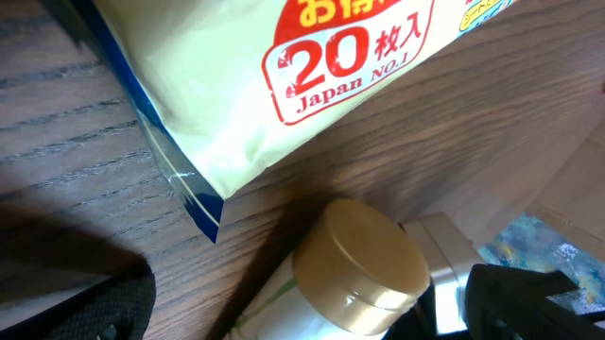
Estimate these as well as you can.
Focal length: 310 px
> Looking at this photo, what's the depth of the spot at pixel (564, 93)?
A: 61.3cm B: 6.5cm C: 13.7cm D: 29.0cm
D
> Looking at this photo, what's the depth of the spot at pixel (489, 142)?
A: 23.4cm B: 9.7cm C: 15.1cm
A
> Looking at this photo, what's the depth of the spot at pixel (388, 55)?
A: 52.2cm B: 13.7cm C: 7.0cm D: 26.7cm
C
> Looking at this photo, what's the depth of the spot at pixel (295, 163)?
A: 6.2cm B: 10.9cm C: 19.3cm
B
> Looking at this photo, what's the depth of the spot at pixel (422, 15)?
A: 6.5cm B: 3.1cm
A
> Looking at this photo, what's the depth of the spot at pixel (55, 229)?
A: 11.1cm B: 4.6cm C: 7.1cm
C
> Tell me how far into the scene the spot at pixel (475, 299) sits, measured from the camera.
A: 12.6cm B: 8.8cm
B
> Measure the straight-line distance from the spot at pixel (475, 299) to the spot at pixel (422, 15).
A: 11.6cm B: 7.8cm
B
